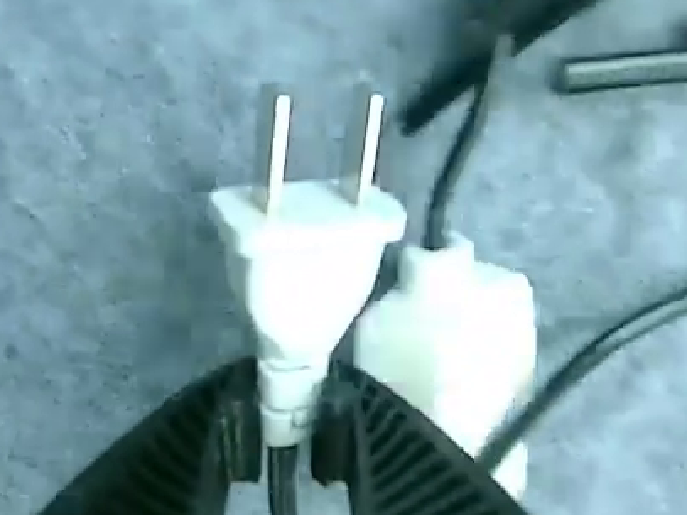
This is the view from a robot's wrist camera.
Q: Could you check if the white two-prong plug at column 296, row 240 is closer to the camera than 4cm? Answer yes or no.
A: No.
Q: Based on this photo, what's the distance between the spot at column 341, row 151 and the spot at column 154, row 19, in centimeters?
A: 3cm.
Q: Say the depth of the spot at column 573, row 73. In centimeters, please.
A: 12cm.
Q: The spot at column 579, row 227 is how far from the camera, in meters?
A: 0.13m.
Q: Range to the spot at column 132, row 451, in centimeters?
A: 10cm.
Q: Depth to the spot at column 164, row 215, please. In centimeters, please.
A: 13cm.
